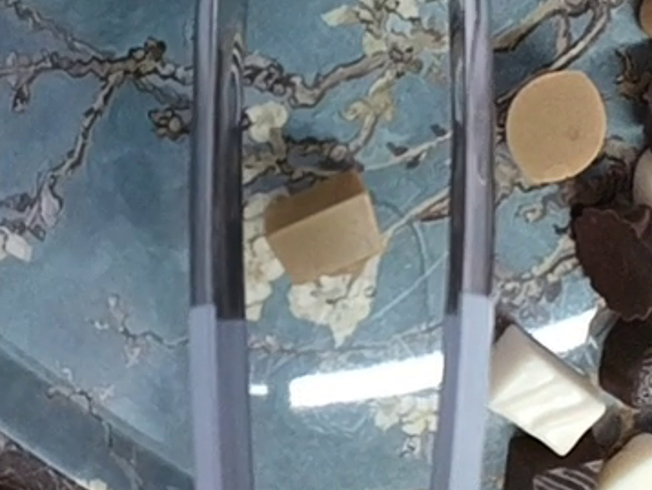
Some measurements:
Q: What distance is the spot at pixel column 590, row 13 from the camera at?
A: 5.4 in
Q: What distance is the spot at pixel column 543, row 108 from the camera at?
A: 5.1 in
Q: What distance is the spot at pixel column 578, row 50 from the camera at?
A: 5.5 in
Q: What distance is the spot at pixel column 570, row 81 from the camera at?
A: 5.0 in
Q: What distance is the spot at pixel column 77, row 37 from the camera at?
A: 5.2 in
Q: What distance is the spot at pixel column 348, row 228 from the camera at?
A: 5.1 in
